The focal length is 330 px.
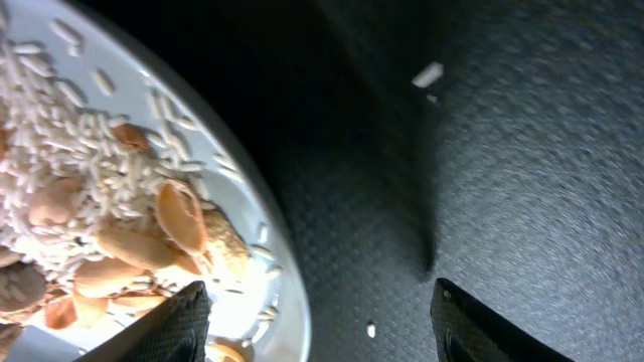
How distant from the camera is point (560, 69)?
0.066 m

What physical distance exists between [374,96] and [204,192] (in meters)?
0.052

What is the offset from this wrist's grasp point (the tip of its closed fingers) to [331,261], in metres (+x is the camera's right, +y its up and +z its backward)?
(0.004, 0.008, -0.009)

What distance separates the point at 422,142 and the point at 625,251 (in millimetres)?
61

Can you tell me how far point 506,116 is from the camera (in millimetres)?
73

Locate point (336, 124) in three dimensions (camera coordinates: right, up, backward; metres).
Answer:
(0.003, 0.014, -0.081)

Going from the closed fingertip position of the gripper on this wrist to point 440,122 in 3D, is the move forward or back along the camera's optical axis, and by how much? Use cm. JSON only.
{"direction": "back", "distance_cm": 1.9}

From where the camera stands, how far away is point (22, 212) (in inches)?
3.56

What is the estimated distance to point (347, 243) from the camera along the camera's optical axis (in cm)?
9.9

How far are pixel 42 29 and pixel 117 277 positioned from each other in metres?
0.068

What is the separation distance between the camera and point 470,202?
8.5 centimetres

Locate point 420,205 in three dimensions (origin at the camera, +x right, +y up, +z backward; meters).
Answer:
(0.026, -0.007, -0.088)

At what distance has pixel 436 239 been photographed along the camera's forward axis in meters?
0.093

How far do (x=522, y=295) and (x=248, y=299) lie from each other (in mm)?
87

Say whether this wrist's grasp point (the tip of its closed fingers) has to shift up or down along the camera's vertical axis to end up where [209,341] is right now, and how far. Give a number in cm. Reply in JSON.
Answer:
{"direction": "down", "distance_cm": 3.0}

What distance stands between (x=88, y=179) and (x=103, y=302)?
44 millimetres

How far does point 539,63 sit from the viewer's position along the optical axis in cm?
6.6

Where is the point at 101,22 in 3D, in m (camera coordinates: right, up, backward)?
(-0.051, 0.037, -0.074)

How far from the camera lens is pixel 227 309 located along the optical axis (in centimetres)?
11.6

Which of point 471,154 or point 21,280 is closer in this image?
point 471,154

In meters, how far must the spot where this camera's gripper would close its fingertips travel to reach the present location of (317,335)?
0.039

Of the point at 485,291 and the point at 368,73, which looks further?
the point at 485,291

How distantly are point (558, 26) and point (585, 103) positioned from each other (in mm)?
18

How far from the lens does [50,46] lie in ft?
0.250
